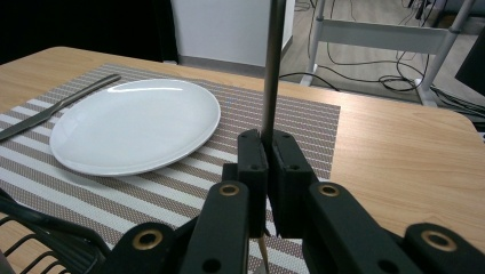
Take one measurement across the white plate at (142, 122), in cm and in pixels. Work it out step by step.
True span: about 19.6 cm
Opposite edges: (52, 148), (218, 106)
Span in pixels = sqrt((218 - 52)^2 + (148 - 106)^2) = 171 px
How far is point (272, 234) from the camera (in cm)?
20.9
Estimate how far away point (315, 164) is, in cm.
27.2
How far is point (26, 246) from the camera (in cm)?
20.1
